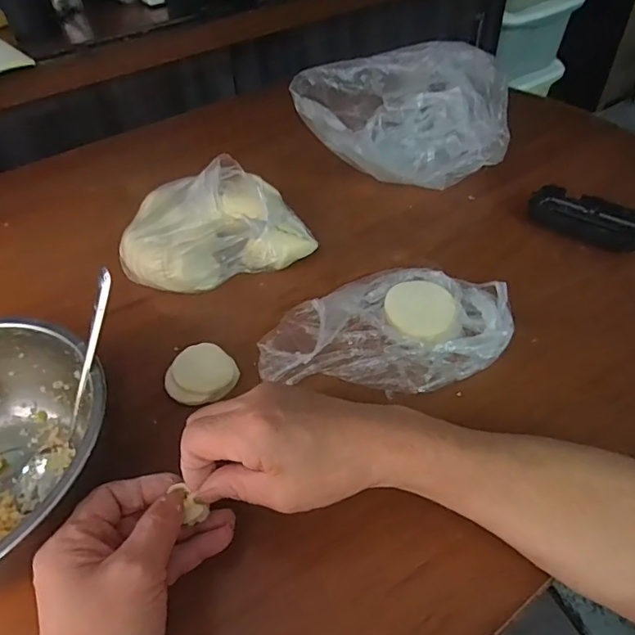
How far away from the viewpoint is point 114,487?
286 mm

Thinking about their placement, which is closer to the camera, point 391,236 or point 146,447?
point 146,447

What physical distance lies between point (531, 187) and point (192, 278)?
1.334 ft

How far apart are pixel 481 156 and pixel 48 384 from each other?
510 mm

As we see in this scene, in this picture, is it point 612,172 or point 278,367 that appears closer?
point 278,367

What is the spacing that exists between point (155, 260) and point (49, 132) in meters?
0.476

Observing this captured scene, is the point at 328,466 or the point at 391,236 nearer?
the point at 328,466

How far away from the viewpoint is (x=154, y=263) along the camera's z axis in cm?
46.5

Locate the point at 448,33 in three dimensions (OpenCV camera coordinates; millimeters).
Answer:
(315, -682, 1189)

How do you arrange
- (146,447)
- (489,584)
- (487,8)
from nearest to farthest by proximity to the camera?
(489,584), (146,447), (487,8)

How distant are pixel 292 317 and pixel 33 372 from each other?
0.685 feet

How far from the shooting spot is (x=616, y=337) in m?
0.434

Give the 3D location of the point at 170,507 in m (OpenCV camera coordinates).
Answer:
(-0.084, 0.109, 0.283)

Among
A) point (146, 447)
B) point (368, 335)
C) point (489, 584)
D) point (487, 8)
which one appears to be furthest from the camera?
point (487, 8)

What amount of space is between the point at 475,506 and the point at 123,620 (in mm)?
188

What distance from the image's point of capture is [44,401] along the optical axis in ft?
1.288

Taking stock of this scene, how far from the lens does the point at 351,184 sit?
64.0cm

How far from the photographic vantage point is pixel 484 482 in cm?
27.3

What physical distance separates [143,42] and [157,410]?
62.7cm

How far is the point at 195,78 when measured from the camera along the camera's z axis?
0.837 m

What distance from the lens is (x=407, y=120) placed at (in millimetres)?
601

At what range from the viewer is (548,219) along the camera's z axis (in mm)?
530

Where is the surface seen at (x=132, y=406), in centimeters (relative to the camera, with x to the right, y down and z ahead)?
(-14.6, 7.0, 39.2)
